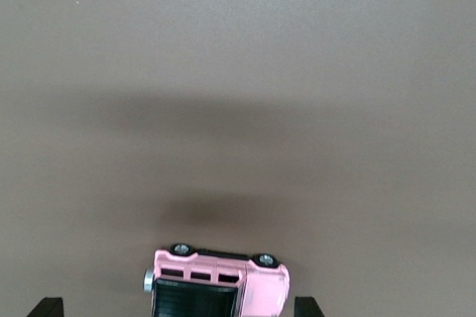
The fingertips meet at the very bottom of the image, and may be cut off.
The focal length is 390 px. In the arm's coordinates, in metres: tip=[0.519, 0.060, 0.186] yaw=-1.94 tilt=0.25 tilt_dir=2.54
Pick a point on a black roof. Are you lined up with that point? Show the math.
Black roof: pixel (180, 301)
Going straight down, the gripper lands at: (205, 156)
Offset right in the image ≈ -0.021 m
Offset up in the image ≈ -0.112 m
Image right, in the arm's axes = (cos(yaw), sin(yaw)) = (cos(-1.94), sin(-1.94)) = (-0.361, -0.933)
Image up, in the arm's axes = (-sin(yaw), cos(yaw)) = (0.933, -0.361)
Move = offset right * image right + offset up * image up = -0.021 * (-0.361, -0.933) + (-0.112) * (0.933, -0.361) = (-0.097, 0.060) m
Goal = tip + move = (0.519, 0.060) + (-0.097, 0.060) = (0.422, 0.120) m
Length of the move = sqrt((-0.097)^2 + 0.060^2) = 0.114 m
Lined up (within 0.02 m)? 0.114 >= 0.02, so no
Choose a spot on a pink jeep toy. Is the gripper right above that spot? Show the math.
Pink jeep toy: pixel (198, 286)
Going straight down, the gripper lands at: (205, 156)
Offset right in the image ≈ -0.005 m
Offset up in the image ≈ -0.097 m
Image right, in the arm's axes = (cos(yaw), sin(yaw)) = (cos(-1.94), sin(-1.94)) = (-0.361, -0.933)
Image up, in the arm's axes = (-sin(yaw), cos(yaw)) = (0.933, -0.361)
Move = offset right * image right + offset up * image up = -0.005 * (-0.361, -0.933) + (-0.097) * (0.933, -0.361) = (-0.089, 0.040) m
Goal = tip + move = (0.519, 0.060) + (-0.089, 0.040) = (0.430, 0.100) m
Length of the move = sqrt((-0.089)^2 + 0.040^2) = 0.098 m
Lined up (within 0.02 m)? 0.098 >= 0.02, so no
